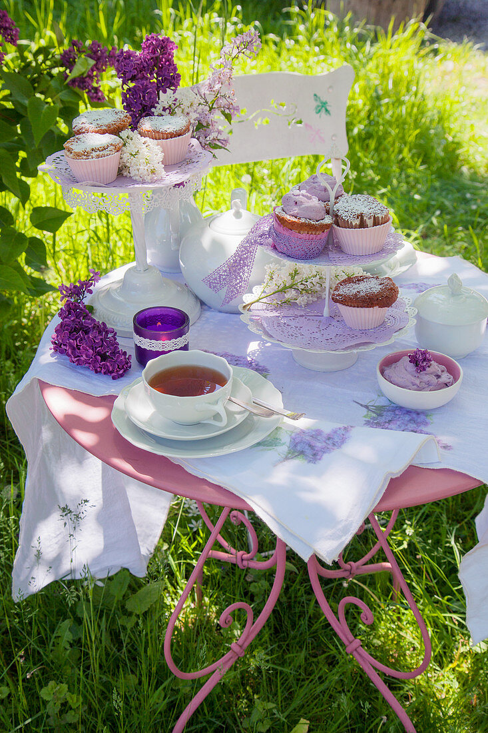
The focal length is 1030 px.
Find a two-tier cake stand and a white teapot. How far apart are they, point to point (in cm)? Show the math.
Two-tier cake stand: pixel (321, 319), depth ≈ 130.1 cm
White teapot: pixel (219, 250), depth ≈ 138.1 cm
Gap in the image plane ≈ 16.2 cm
Depth gap = 138.1 - 130.1 = 8.0 cm
Distance = √(gap in the image plane² + depth gap²) = √(16.2² + 8.0²) = 18.1 cm
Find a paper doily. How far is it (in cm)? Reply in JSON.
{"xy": [325, 328], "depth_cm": 127.9}
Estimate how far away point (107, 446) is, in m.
1.186
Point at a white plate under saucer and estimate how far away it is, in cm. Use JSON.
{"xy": [210, 444], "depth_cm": 115.0}
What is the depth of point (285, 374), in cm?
130.2
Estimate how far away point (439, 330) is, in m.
1.280
